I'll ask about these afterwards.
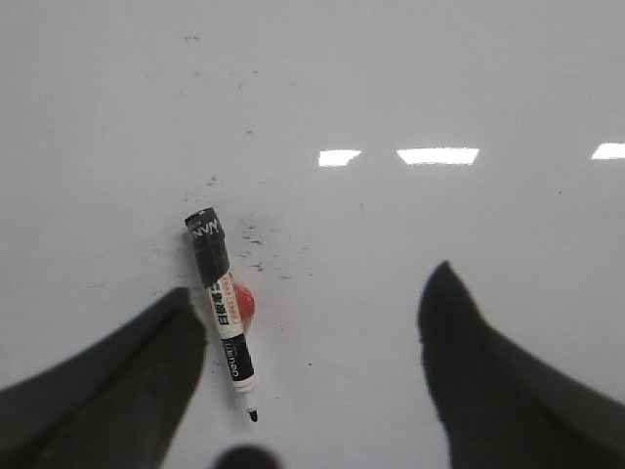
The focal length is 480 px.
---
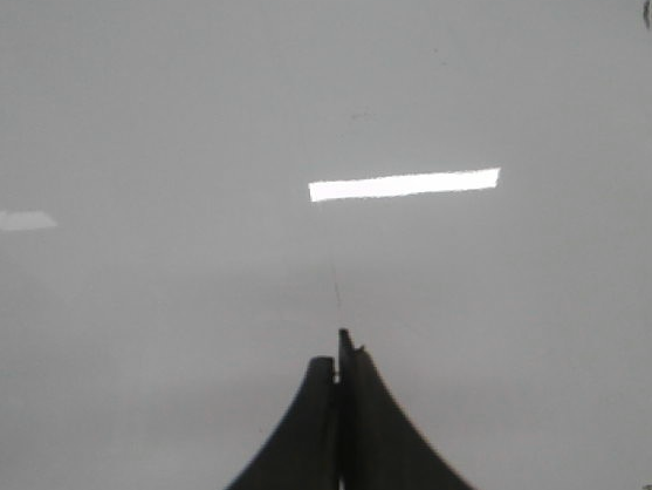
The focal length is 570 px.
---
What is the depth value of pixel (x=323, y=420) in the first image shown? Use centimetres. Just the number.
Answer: 33.5
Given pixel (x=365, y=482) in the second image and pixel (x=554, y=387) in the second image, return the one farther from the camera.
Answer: pixel (x=554, y=387) in the second image
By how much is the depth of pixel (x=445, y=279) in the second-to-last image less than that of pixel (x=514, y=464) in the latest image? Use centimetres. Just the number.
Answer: 18.8
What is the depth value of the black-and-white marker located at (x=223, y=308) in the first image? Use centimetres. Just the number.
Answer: 29.9
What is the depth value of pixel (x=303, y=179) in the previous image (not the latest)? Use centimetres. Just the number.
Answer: 32.7
